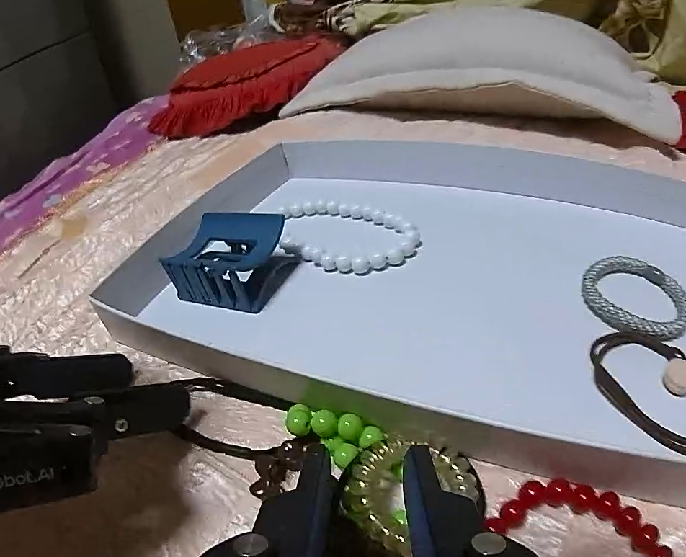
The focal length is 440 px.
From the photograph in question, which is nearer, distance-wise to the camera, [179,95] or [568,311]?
[568,311]

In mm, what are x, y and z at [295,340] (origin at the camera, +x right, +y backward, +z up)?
(-22, -207, -29)

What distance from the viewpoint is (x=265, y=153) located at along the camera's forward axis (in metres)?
0.35

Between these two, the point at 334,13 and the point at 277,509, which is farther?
the point at 334,13

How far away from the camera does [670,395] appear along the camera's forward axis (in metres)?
0.14

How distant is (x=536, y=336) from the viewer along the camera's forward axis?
181 mm

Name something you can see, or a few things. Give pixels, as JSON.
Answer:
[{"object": "dark hair tie", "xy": [671, 405]}, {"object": "white bead bracelet", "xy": [354, 238]}, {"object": "red bead bracelet", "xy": [592, 513]}, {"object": "yellowish coil hair tie", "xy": [372, 488]}, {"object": "grey ring", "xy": [635, 296]}]

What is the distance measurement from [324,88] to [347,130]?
0.252 feet

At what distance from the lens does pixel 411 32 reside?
1.491ft

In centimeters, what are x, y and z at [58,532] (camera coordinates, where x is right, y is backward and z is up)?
(-12.3, -13.7, -10.1)

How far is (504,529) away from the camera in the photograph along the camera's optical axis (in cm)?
11.5

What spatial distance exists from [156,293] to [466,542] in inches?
9.60

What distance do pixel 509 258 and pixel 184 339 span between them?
16.9 cm

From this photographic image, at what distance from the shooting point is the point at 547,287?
0.20 metres

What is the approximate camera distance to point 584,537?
108mm

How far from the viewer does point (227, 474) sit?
0.15 meters

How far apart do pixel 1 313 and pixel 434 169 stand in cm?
36.9

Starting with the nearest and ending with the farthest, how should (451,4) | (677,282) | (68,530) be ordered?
1. (68,530)
2. (677,282)
3. (451,4)
